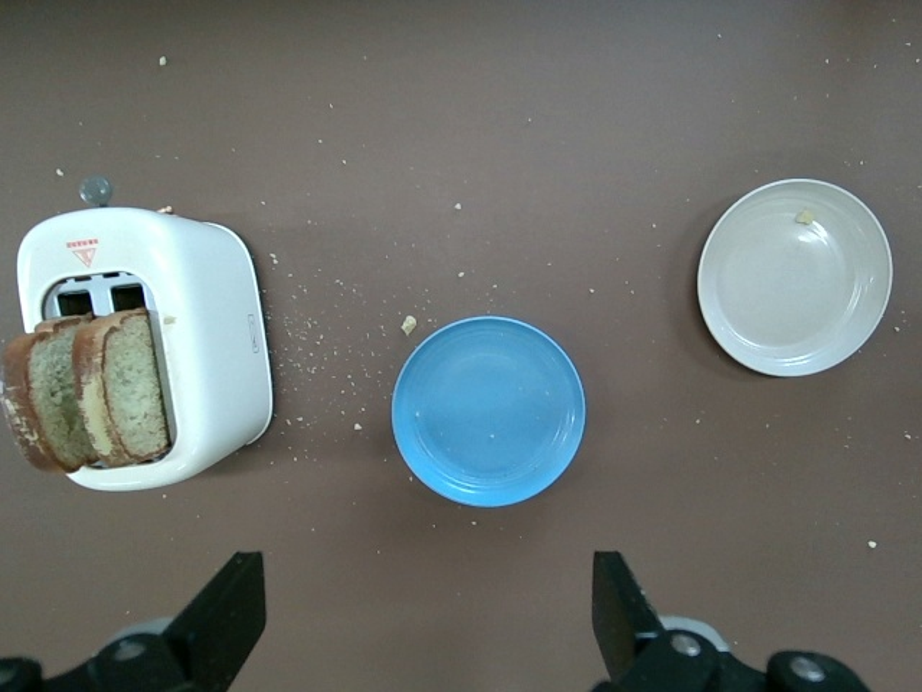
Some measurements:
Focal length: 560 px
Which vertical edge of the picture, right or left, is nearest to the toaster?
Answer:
left
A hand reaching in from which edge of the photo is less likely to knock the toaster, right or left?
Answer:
right
